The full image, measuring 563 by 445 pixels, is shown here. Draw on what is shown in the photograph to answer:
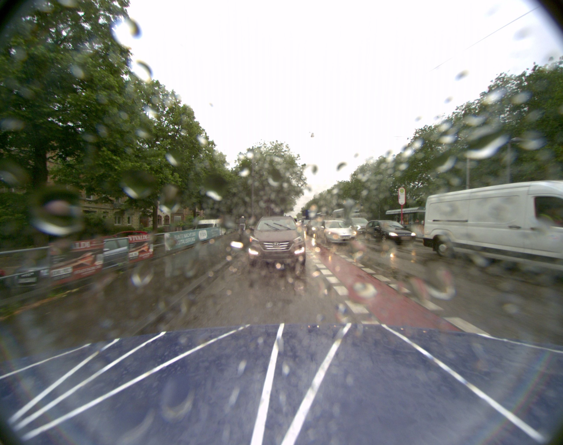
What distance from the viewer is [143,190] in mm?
13928

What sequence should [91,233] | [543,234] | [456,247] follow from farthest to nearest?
[91,233], [456,247], [543,234]

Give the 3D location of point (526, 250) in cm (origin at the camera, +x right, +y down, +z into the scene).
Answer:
(602, 63, 488)

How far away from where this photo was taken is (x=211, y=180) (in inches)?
1206

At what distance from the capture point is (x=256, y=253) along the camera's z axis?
19.1 ft

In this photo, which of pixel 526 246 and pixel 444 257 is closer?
pixel 526 246

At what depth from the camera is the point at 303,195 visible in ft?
168

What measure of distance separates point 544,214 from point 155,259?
11.4 meters

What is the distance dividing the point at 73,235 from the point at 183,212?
3809 cm

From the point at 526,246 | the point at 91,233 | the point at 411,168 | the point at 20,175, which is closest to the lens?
the point at 526,246

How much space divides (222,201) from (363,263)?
3155cm

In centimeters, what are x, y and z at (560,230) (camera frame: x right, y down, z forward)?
(626, 13, 446)

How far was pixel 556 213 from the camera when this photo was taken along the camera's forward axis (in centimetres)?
452

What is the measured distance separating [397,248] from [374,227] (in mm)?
2913

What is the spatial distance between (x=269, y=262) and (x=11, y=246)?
20.4 meters

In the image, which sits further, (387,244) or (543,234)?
(387,244)

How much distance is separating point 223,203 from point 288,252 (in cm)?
3128

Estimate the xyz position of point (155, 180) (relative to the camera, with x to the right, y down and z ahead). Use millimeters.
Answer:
(-7935, -2755, 12369)

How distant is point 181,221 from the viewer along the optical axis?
161ft

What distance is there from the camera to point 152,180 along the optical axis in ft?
39.8

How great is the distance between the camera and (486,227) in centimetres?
584

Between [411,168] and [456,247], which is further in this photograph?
[411,168]

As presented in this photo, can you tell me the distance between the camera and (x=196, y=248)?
1039 centimetres
